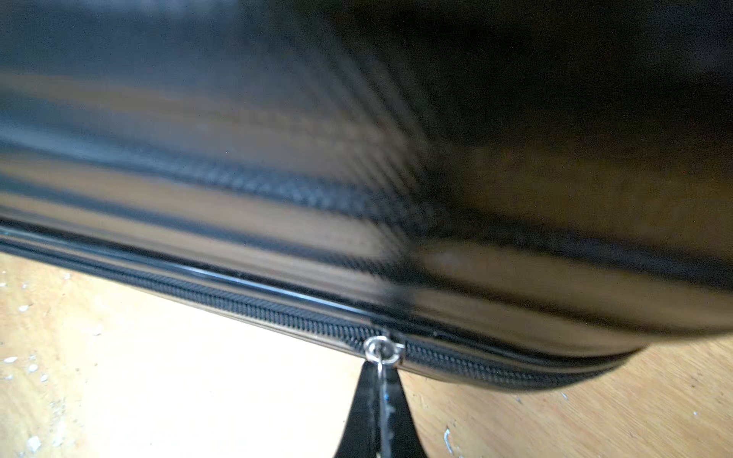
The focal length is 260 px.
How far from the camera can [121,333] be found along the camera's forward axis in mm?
188

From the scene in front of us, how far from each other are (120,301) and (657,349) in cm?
39.6

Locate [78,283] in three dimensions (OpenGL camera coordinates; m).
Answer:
(-0.230, -0.042, -0.205)

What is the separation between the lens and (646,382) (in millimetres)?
170

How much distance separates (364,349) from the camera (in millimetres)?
100

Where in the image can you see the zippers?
(238, 305)

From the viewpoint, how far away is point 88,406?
167mm

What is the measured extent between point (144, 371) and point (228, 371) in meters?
0.059

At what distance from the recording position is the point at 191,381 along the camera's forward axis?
0.172 m

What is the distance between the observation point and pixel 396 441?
64 millimetres

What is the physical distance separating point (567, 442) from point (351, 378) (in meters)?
0.136

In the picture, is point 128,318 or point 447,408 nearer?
point 447,408

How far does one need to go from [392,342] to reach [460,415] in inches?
4.20

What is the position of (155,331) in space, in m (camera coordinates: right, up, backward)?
(-0.155, -0.071, -0.188)

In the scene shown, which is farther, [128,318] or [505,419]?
[128,318]

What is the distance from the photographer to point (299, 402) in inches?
6.45

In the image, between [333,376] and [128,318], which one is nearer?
[333,376]

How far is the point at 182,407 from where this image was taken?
0.165 meters

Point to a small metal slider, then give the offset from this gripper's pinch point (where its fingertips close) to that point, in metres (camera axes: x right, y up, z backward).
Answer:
[384, 349], offset (0.006, 0.008, -0.002)
